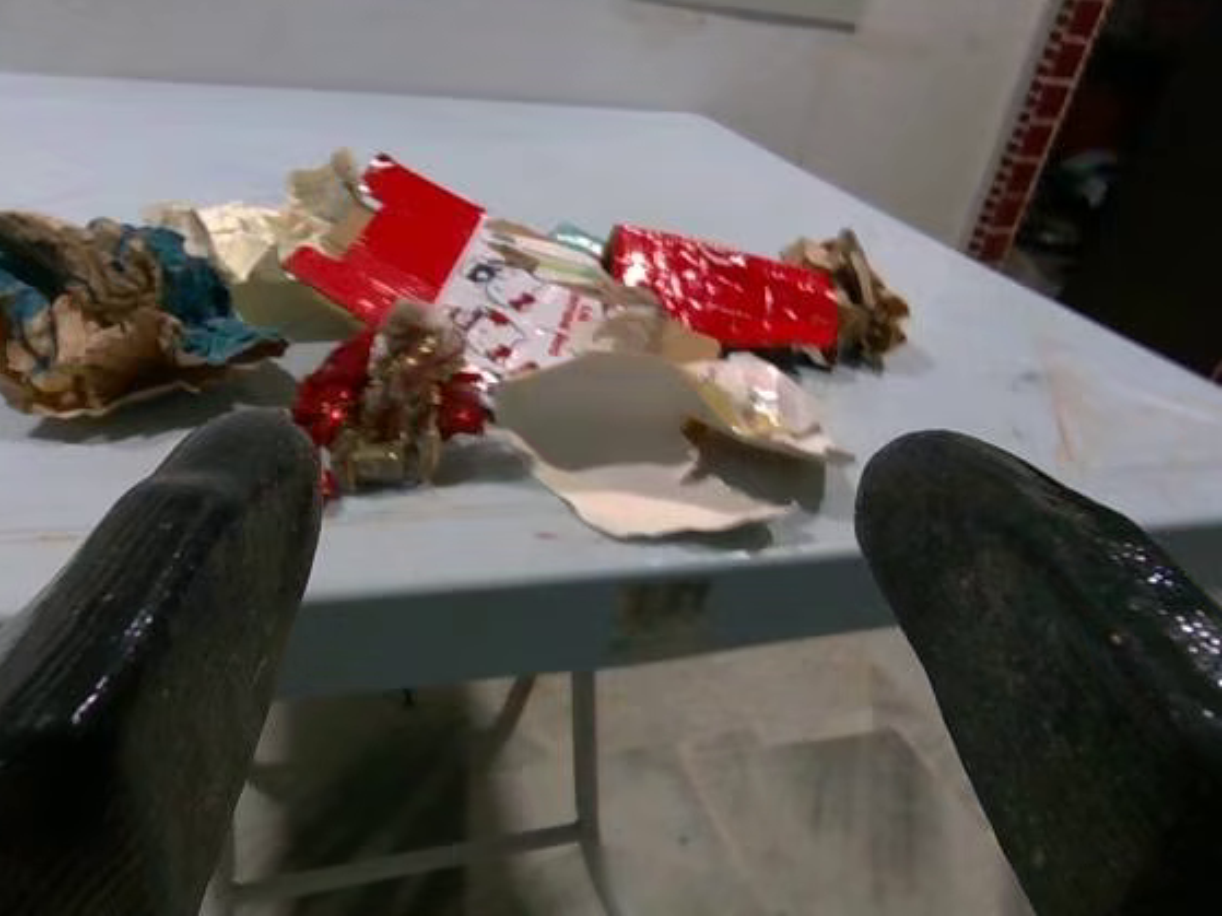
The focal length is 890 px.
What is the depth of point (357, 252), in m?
0.362
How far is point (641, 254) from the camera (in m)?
0.425
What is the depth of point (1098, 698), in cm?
6.5
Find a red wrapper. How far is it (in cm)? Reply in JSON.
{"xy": [737, 298], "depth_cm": 42.4}
